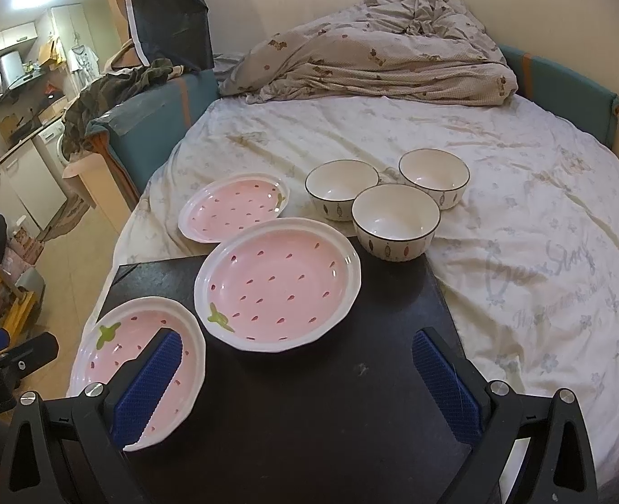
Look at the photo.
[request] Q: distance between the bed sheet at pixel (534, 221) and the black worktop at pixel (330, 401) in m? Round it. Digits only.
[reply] 0.40
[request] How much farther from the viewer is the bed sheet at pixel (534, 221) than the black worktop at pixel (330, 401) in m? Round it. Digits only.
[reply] 0.10
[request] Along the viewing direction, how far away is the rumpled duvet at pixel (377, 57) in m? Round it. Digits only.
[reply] 0.82
